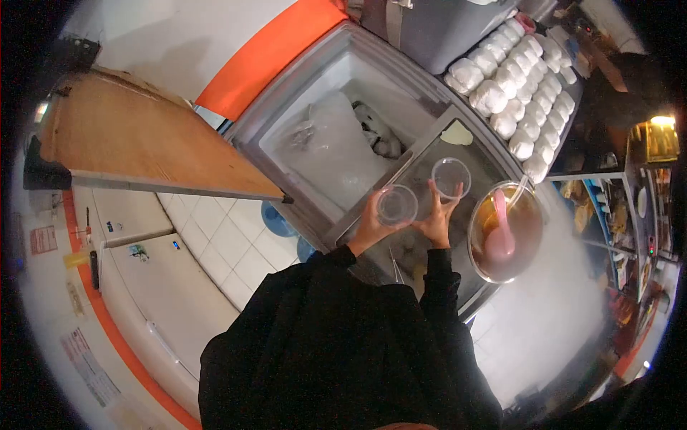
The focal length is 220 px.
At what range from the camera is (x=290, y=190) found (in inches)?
22.93

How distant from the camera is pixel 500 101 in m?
0.41

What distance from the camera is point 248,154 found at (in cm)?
59.3

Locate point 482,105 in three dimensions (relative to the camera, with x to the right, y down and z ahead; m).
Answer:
(0.346, -0.271, 0.451)

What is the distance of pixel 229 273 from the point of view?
1469mm

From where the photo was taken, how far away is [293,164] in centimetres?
68.3

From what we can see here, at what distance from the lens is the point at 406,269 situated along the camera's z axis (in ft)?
2.88

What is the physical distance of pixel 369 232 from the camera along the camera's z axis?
1.513 feet

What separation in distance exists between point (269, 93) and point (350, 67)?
32.6 cm

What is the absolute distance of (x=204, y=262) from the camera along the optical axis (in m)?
1.49

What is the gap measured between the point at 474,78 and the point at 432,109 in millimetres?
154

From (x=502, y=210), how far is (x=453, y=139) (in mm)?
219

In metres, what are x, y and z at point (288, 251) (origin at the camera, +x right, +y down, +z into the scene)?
(-0.440, 0.306, 1.542)

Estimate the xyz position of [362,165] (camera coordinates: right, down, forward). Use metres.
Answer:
(0.046, -0.160, 0.783)

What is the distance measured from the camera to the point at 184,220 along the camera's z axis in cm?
150.1
